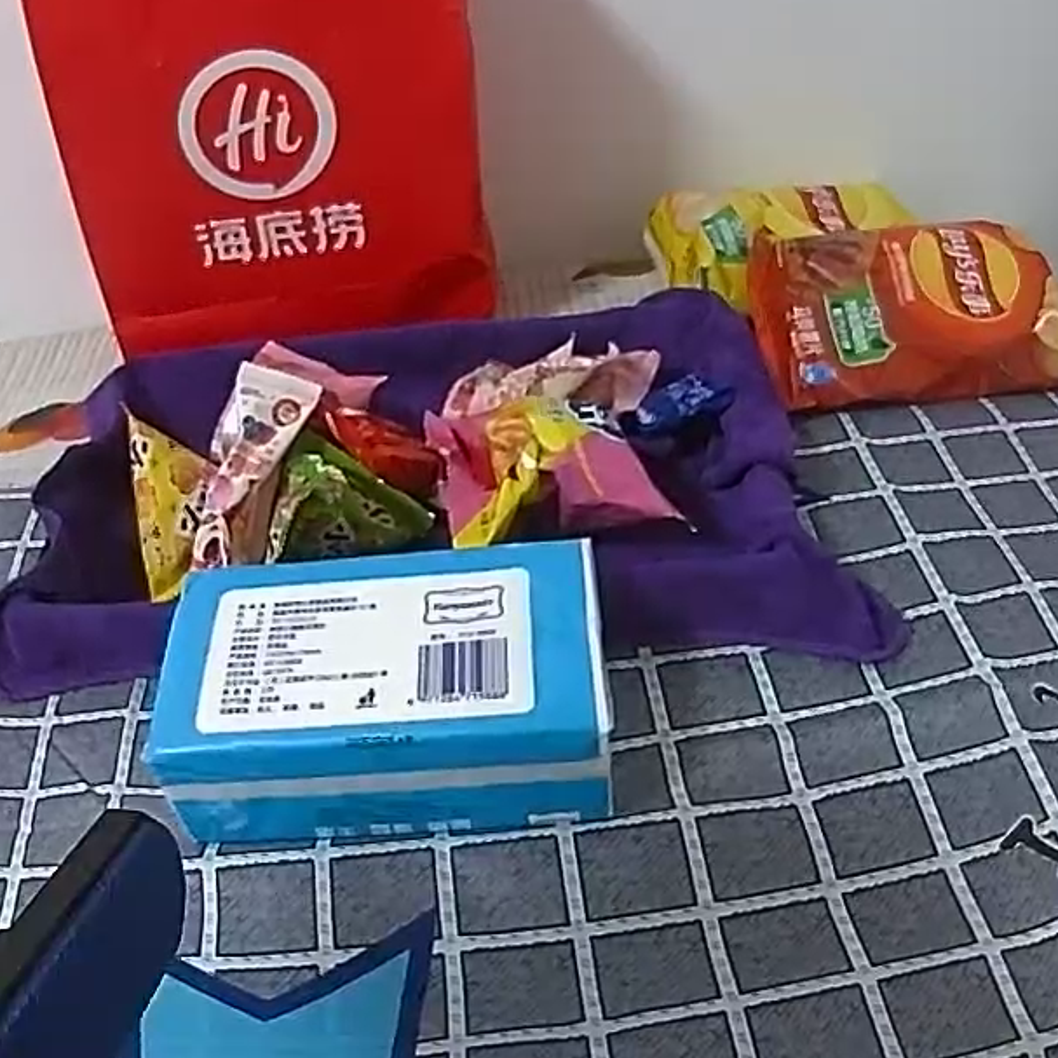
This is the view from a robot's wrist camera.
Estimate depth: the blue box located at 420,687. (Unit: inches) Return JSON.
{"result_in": 13.4}
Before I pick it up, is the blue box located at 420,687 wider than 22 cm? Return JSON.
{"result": false}
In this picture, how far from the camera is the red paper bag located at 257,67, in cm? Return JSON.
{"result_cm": 48.2}
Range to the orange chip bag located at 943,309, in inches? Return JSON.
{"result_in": 21.5}
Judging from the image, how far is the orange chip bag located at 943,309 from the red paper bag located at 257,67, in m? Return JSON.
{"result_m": 0.378}
